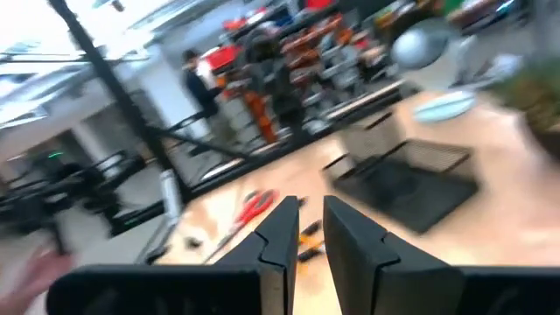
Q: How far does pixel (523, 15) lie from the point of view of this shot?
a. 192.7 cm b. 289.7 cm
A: b
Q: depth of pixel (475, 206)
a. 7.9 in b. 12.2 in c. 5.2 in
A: b
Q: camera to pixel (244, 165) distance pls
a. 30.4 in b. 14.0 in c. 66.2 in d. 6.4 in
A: a
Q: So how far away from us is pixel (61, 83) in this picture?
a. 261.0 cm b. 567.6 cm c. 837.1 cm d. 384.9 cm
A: d
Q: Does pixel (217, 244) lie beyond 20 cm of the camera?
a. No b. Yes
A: b
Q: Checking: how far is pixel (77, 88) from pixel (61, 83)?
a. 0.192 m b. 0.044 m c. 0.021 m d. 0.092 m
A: a
